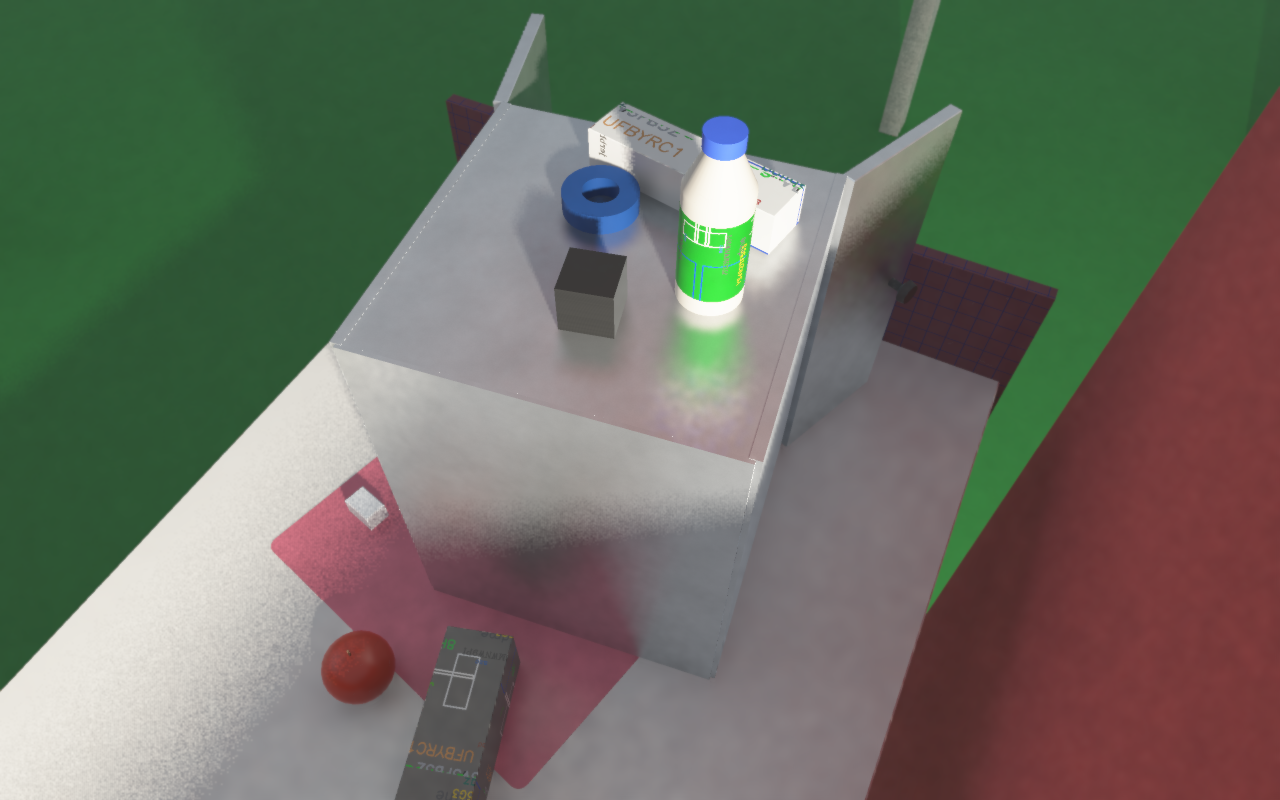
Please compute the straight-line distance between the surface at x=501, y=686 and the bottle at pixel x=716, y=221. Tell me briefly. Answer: Approximately 51.5 centimetres.
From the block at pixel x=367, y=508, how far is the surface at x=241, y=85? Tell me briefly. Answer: Somewhere around 255.4 centimetres.
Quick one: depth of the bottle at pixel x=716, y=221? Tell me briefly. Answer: About 59.9 centimetres from the camera.
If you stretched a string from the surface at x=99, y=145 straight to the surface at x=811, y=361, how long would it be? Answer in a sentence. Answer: The distance is about 276.7 centimetres.
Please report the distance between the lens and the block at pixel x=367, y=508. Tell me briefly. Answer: Around 102.4 centimetres.
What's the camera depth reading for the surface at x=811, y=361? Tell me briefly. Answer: Around 97.9 centimetres.
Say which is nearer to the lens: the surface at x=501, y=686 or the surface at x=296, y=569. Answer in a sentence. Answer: The surface at x=501, y=686 is nearer the lens.
